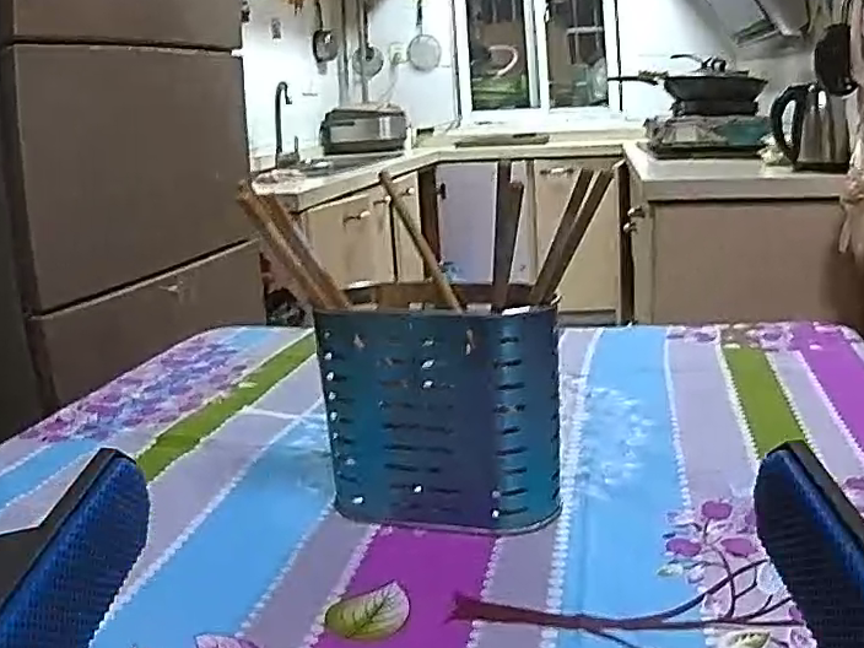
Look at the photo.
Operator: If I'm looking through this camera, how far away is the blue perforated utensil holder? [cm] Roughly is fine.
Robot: 43
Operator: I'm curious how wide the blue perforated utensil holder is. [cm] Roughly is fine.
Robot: 14
